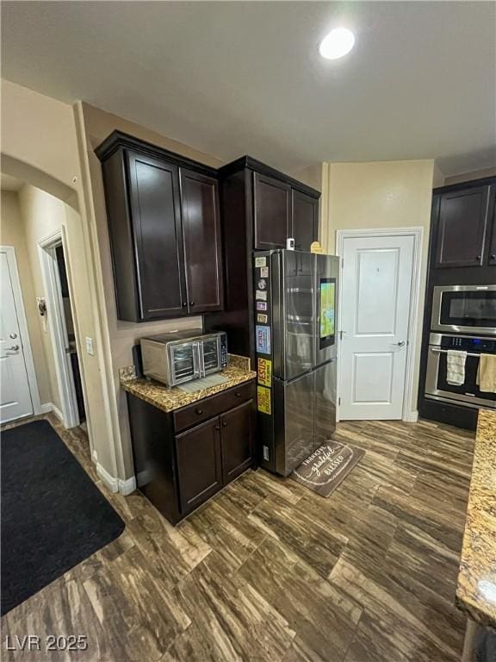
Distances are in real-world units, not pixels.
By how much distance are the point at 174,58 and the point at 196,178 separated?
2.28 feet

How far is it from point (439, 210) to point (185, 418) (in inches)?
124

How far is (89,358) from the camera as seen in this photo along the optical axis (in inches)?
86.4

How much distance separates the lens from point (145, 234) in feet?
5.97

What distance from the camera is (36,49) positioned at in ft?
4.44

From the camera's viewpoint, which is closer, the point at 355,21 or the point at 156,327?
the point at 355,21

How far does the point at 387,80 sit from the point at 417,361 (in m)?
2.56

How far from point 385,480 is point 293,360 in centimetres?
128

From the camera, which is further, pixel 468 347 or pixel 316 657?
pixel 468 347

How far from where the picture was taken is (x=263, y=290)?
7.04 ft

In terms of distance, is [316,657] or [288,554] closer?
[316,657]

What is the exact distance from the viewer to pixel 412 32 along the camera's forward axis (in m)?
1.34

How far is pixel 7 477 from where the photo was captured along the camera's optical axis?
8.07 ft

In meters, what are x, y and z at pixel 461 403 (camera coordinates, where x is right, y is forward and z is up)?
(2.27, 2.90, -0.77)

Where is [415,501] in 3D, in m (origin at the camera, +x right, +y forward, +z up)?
(1.27, 2.07, -1.29)

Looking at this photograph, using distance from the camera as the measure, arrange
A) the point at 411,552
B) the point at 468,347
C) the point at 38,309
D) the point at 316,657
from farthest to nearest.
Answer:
1. the point at 38,309
2. the point at 468,347
3. the point at 411,552
4. the point at 316,657

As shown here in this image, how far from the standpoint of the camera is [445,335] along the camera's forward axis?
9.51 feet

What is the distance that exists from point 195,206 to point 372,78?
1.35m

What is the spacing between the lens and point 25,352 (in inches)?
137

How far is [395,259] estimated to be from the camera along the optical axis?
2.90m

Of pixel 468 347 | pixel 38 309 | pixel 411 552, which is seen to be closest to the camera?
pixel 411 552

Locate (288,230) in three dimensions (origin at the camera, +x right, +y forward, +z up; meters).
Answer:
(0.37, 2.49, 0.91)

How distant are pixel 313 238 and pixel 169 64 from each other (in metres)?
1.86
